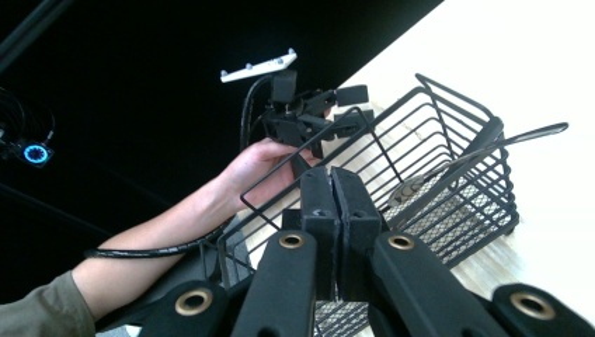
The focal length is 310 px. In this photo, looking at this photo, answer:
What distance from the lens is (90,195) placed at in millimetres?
1128

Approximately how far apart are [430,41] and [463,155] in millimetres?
345

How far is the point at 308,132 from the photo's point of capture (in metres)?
0.318

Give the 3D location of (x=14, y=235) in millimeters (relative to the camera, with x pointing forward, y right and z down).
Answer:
(964, -897, 213)

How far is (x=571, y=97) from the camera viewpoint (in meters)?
0.288

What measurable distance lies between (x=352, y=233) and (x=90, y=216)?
1.295 m

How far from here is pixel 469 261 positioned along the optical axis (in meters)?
0.256

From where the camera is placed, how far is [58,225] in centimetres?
103.7

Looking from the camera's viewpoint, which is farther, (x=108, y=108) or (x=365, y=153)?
(x=108, y=108)

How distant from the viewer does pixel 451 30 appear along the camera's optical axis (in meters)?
0.437

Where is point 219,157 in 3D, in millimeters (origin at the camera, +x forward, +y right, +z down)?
(1270, -322, -43)

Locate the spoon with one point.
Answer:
[449,166]

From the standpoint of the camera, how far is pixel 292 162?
0.377 metres

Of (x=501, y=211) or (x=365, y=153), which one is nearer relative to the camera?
(x=501, y=211)

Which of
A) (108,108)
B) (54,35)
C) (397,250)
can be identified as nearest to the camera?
(397,250)

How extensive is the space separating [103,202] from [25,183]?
24.3cm

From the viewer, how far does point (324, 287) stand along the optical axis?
3.24 inches

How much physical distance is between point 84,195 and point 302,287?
1.311 metres

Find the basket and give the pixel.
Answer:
(427,132)
